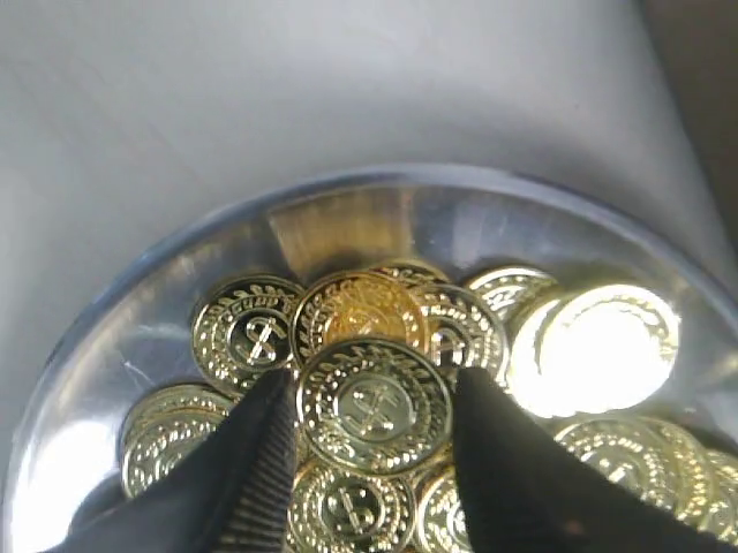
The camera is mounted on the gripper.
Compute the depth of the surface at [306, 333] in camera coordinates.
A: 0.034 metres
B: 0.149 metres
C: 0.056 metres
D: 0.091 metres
B

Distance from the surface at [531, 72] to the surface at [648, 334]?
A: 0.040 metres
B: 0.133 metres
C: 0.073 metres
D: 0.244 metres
C

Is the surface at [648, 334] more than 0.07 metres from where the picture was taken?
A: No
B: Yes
B

